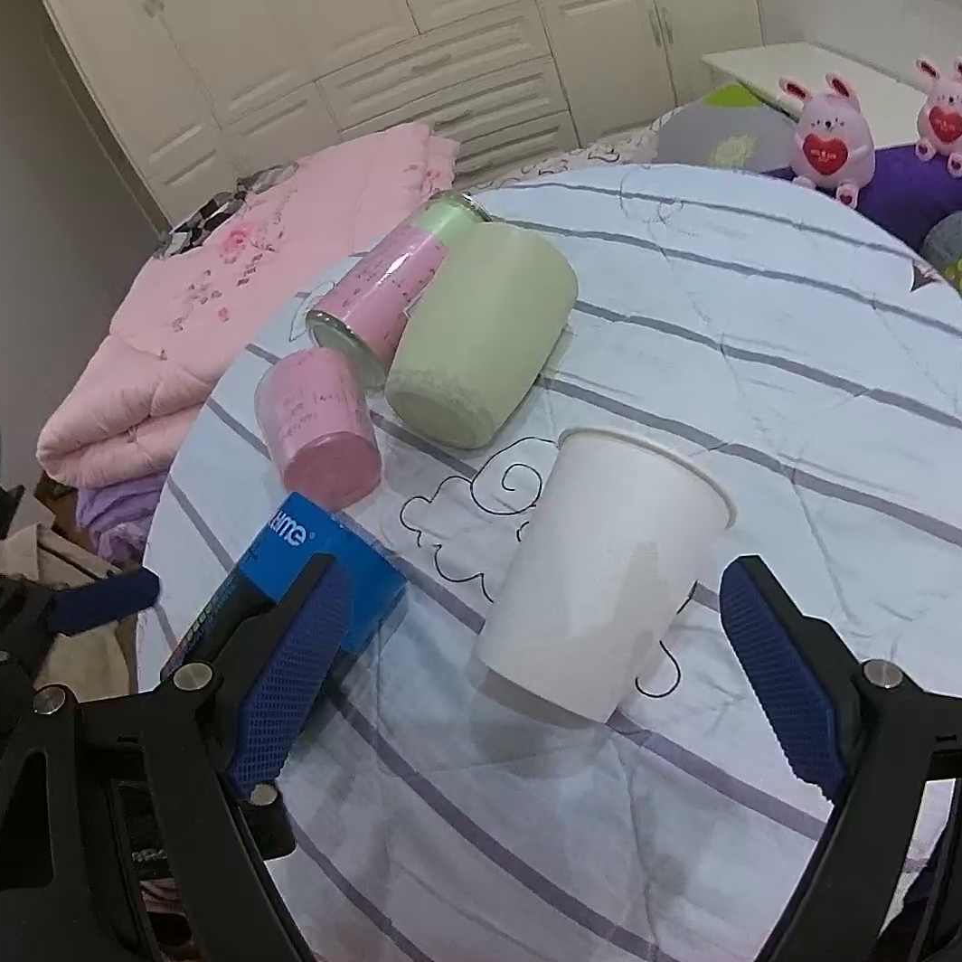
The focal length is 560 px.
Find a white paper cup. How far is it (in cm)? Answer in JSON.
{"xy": [603, 573], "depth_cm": 16.4}
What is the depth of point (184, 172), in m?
1.656
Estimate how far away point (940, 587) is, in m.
0.167
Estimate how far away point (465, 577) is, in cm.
23.9
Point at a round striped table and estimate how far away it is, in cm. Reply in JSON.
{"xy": [815, 449], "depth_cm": 22.6}
